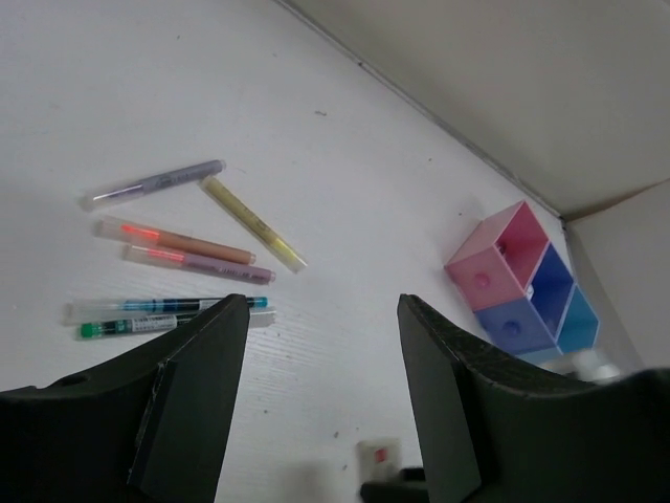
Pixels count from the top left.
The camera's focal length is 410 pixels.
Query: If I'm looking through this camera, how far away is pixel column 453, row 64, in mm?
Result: Around 617 mm.
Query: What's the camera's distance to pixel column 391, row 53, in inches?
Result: Depth: 24.0 in.
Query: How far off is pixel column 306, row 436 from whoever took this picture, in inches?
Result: Pixel column 306, row 436 sits about 13.0 in away.
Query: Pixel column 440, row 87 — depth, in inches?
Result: Its depth is about 25.8 in.
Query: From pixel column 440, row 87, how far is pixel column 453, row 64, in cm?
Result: roughly 4.4 cm
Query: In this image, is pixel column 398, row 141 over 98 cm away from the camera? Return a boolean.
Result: false
